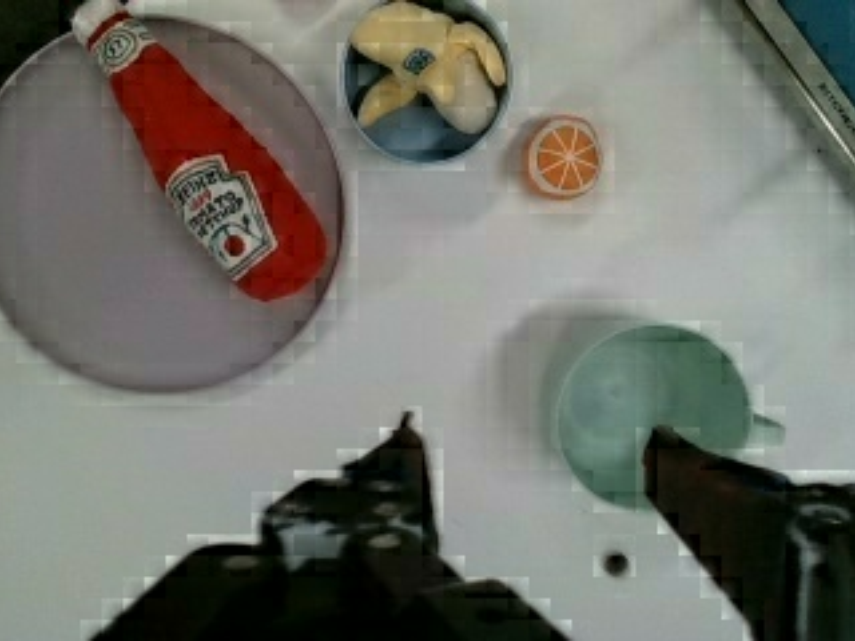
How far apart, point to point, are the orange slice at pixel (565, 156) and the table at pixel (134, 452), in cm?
36.2
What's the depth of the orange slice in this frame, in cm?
56.7
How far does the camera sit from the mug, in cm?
57.1
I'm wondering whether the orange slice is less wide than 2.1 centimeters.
no
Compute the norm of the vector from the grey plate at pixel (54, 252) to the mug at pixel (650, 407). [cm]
42.4
